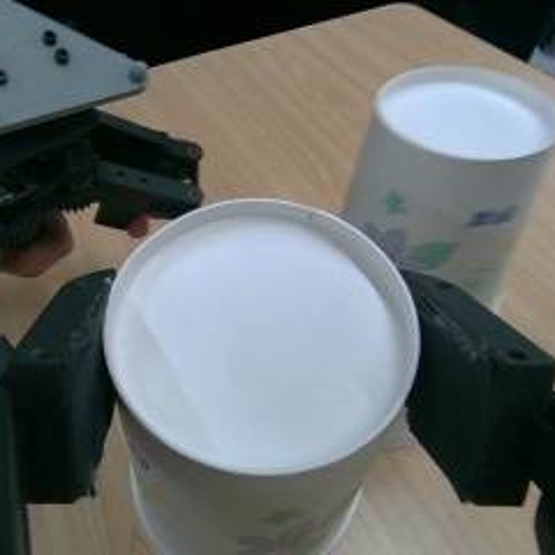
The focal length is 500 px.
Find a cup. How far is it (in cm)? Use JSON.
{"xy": [264, 382], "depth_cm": 7.5}
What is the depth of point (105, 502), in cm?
25.5
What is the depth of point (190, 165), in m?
0.23
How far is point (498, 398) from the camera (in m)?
0.07
